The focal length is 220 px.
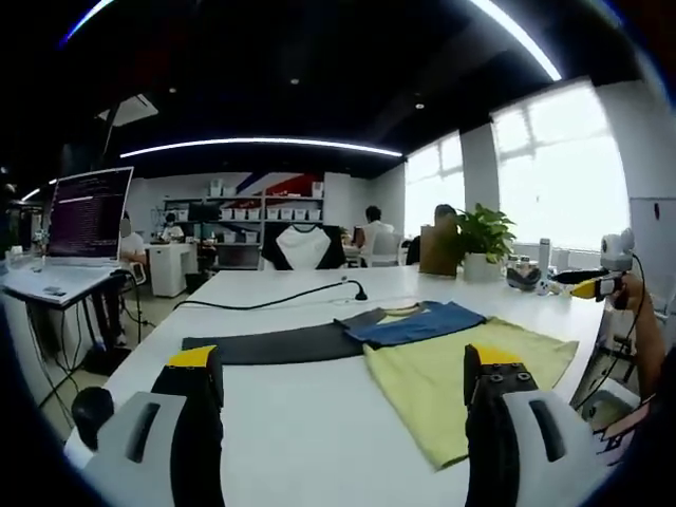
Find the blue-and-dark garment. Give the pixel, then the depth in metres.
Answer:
(414, 322), 0.455 metres

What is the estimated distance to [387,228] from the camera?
2.884m

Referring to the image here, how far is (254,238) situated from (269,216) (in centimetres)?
64.6

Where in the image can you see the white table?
[285,444]

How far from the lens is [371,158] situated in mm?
5080

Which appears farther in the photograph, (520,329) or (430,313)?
(430,313)

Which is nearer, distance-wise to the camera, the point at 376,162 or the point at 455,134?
the point at 455,134

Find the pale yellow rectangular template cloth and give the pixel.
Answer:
(453,380)

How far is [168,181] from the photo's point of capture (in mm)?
4224

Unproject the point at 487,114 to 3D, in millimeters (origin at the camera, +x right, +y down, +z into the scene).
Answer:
(1953, -1867, 2160)

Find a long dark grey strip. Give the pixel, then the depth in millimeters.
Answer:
[269,344], 349 millimeters

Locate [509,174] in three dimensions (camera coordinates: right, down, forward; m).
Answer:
(2.058, -0.947, 2.105)

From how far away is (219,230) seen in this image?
4.757 meters

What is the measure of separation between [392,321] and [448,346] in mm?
154

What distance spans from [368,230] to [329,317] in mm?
2486

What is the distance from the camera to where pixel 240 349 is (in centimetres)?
32.0

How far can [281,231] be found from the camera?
4.093 feet

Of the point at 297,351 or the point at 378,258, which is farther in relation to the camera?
the point at 378,258

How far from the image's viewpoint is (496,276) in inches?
33.91

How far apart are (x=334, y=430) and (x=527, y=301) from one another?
2.330 ft

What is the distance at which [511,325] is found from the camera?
0.373 metres
